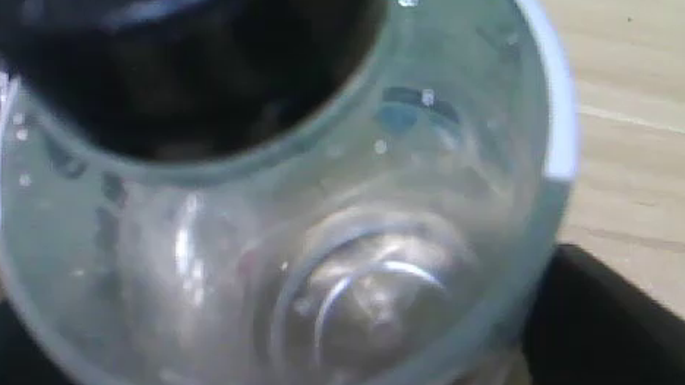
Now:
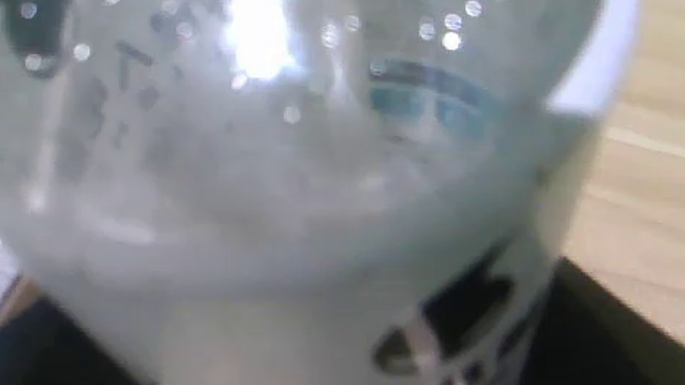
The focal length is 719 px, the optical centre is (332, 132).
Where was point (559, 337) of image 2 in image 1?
on the gripper
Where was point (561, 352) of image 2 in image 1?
on the gripper
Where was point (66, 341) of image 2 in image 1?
on the gripper
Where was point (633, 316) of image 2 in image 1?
on the gripper
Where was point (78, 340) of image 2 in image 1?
on the gripper
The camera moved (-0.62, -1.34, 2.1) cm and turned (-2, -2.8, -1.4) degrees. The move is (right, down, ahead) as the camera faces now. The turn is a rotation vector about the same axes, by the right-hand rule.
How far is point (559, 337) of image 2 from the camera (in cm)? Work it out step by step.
Same point in image 1: it moves with the camera, so can't triangulate
Estimated depth: about 9.9 cm
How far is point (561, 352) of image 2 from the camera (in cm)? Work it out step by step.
Same point in image 1: it moves with the camera, so can't triangulate
Estimated depth: about 9.8 cm
